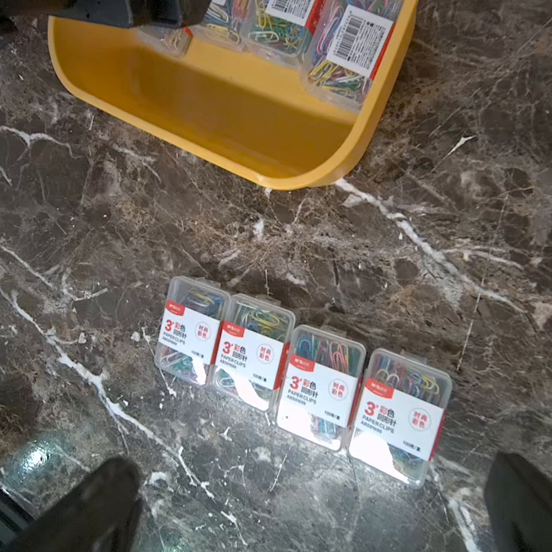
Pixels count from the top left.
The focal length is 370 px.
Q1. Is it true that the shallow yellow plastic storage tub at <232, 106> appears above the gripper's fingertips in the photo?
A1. yes

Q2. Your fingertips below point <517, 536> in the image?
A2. no

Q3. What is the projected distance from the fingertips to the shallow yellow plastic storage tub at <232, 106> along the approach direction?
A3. 0.244 meters

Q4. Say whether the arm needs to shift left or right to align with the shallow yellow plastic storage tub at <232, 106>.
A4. left

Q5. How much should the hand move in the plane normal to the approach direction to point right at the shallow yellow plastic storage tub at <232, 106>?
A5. left: 0.065 meters, then up: 0.062 meters

